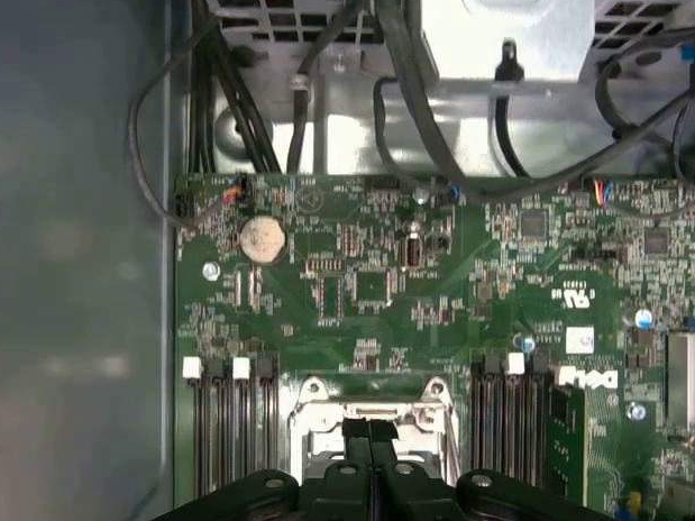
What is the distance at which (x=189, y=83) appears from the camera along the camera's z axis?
8.59 inches

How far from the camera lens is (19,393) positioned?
105mm

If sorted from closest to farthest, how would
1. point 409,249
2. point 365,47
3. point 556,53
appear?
1. point 556,53
2. point 409,249
3. point 365,47

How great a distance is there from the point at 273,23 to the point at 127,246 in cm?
11.5

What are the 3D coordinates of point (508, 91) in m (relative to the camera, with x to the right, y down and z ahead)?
(0.048, -0.050, 0.133)

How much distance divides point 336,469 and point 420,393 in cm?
10.1

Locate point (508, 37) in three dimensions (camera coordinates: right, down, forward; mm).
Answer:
(45, -62, 124)

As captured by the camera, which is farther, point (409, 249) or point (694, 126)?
point (694, 126)

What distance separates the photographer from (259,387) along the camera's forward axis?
0.653 feet

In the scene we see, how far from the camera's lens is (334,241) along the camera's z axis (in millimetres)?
204

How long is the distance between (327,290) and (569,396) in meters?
0.112

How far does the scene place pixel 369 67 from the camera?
0.219 metres

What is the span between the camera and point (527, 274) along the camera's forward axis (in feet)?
0.679

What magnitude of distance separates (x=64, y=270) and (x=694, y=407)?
0.825ft

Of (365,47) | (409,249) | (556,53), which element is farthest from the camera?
(365,47)

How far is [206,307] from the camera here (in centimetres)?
20.2

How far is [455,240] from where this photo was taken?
0.206 m

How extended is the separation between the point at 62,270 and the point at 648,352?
0.240 meters

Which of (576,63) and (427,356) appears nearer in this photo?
(576,63)

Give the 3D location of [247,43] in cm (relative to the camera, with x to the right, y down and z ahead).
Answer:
(-4.8, -10.3, 21.2)

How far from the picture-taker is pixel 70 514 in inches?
4.92

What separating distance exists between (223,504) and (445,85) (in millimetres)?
121

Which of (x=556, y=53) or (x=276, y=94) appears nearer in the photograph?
(x=556, y=53)
